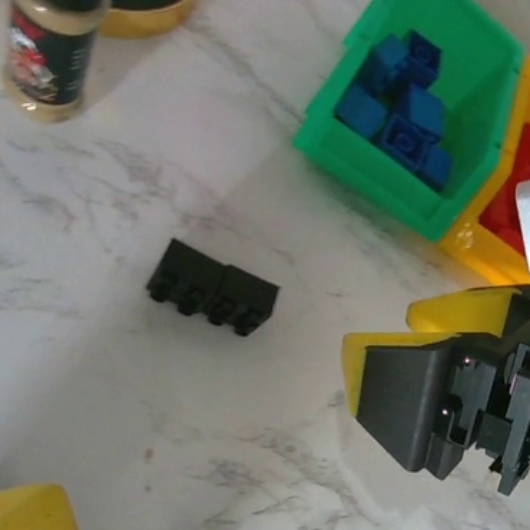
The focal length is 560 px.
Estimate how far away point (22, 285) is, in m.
0.273
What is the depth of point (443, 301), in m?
0.312
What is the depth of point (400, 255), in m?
0.412
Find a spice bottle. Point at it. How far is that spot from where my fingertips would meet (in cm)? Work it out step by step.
Where the fingertips would meet: pixel (354, 516), depth ≈ 9.5 cm
Spice bottle: pixel (53, 32), depth ≈ 25.0 cm
Ahead = object depth - fingertip depth = 25.0 - 9.5 = 15.5 cm
Right of the fingertips ≈ -13.4 cm
Down from the fingertips ≈ -16.9 cm
Distance = sqrt(ahead^2 + right^2 + down^2) = sqrt(15.5^2 + (-13.4)^2 + (-16.9)^2) = 26.6 cm
